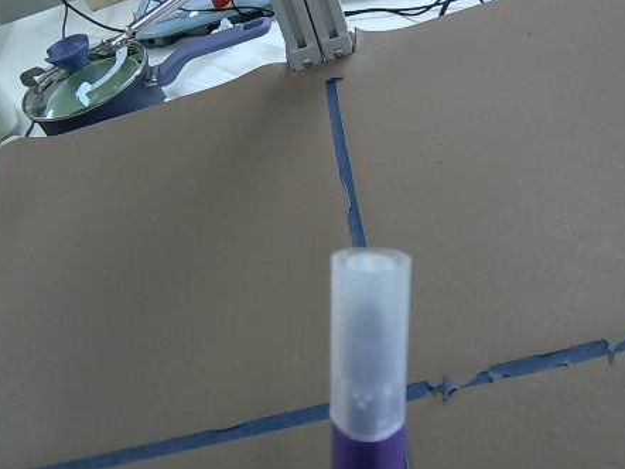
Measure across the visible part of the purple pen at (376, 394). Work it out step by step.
True size ≈ 1.5 cm
Edges: (331, 394), (405, 395)
Apparent size = √((405 - 331)² + (395 - 394)²) = 74 px
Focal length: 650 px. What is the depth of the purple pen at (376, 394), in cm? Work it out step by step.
Depth = focal length · true size / apparent size = 650 · 1.5 / 74 = 13.2 cm
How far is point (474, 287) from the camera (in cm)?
41.7
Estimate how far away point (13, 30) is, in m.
1.30
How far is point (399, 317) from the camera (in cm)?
12.6
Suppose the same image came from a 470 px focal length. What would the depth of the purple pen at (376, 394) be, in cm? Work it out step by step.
Depth = focal length · true size / apparent size = 470 · 1.5 / 74 = 9.5 cm
